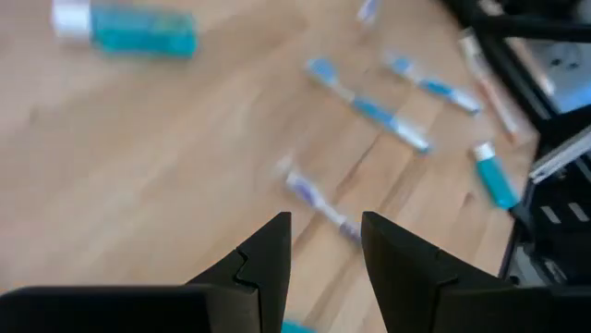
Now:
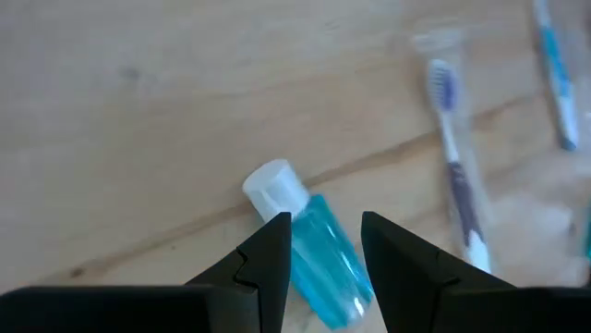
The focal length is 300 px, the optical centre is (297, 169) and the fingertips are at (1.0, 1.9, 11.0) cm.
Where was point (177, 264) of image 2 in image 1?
out of view
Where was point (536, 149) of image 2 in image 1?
[403, 168]
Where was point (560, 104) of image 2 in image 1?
[398, 133]
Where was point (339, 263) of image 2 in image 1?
out of view
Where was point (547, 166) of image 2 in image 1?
[419, 172]
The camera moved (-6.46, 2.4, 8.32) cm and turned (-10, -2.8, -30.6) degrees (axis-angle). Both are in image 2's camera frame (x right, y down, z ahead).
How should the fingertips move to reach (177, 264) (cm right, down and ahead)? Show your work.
Match in image 1: out of view, so can't triangulate
Estimated depth ≈ 12.5 cm
Right of the camera = (x - centre x) * depth / focal length = (177 - 297) * 12.5 / 300 = -5.0 cm
Down from the camera = (y - centre y) * depth / focal length = (264 - 169) * 12.5 / 300 = 4.0 cm
Offset = (right, down, depth) - fingertips = (-5.0, 4.0, 12.5) - (1.0, 1.9, 11.0) = (-6.0, 2.1, 1.5) cm
If I closed now, would that point be between the fingertips? no
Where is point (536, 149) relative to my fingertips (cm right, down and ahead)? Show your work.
Match in image 1: (403, 168)
Lens distortion: small
With the camera's turn undone = (403, 168) rotated by (10, 2.8, 30.6) degrees = (418, 177)
Parallax in x = 418 - 536 = -118 px
Pixels from centre = 418 - 297 = 121 px
Depth = (focal length * move right - pixels from centre * move ahead) / parallax = (300 * (-6.46) - 121 * 8.32) / (-118) = (-1938 - 1006.72) / (-118) = -2944.72 / (-118) = 25.0 cm
Right of the camera ≈ 20.2 cm
Down from the camera ≈ -1.7 cm
Offset = (right, down, depth) - fingertips = (20.2, -1.7, 25.0) - (1.0, 1.9, 11.0) = (19.2, -3.6, 14.0) cm
If I closed now, would that point be between the fingertips? no
